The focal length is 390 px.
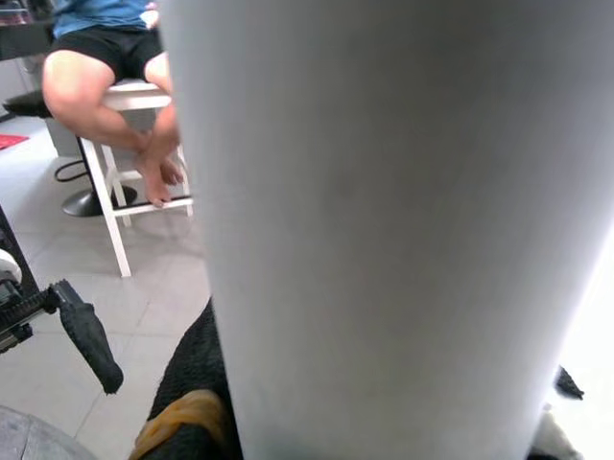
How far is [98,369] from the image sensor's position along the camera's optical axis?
221mm

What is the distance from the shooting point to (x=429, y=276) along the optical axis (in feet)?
0.157

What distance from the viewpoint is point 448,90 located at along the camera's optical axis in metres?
0.040

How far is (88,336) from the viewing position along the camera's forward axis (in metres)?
0.225

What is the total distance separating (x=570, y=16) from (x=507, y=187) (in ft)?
0.057

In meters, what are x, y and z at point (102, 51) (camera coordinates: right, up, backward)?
(-0.556, 0.476, -1.063)

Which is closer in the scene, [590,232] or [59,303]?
[590,232]

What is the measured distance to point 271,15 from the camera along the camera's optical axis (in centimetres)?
4.0

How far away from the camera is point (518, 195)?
0.044m

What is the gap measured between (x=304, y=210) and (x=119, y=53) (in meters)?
1.275

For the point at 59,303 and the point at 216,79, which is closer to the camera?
the point at 216,79

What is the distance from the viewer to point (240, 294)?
2.21 inches

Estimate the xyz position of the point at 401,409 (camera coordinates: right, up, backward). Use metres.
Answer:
(0.014, -0.027, -0.057)

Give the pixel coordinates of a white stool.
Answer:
[110,212]

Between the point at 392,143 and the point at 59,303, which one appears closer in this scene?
the point at 392,143

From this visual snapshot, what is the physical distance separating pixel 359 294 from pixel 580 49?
0.036 m

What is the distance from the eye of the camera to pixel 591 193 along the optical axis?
4.5 centimetres

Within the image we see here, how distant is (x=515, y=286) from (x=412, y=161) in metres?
0.022
